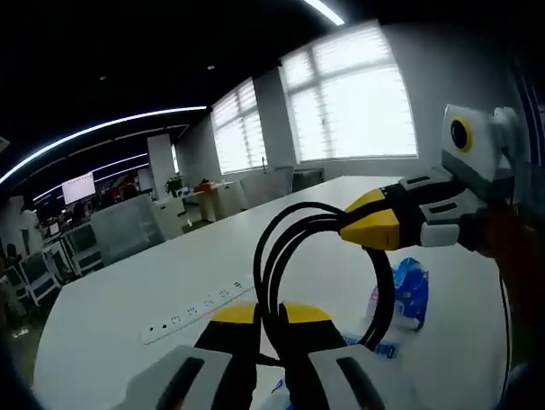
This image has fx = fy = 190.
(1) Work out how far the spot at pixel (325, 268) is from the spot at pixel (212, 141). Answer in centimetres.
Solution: Around 481.3 cm.
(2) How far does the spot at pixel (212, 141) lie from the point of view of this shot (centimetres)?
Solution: 457.1 cm from the camera.
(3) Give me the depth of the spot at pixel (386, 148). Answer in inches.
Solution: Approximately 70.8 in.
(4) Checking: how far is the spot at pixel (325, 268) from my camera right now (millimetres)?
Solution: 424 mm, roughly.
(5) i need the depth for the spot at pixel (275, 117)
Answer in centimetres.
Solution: Approximately 284.0 cm.
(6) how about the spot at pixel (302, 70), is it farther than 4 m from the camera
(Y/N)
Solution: N
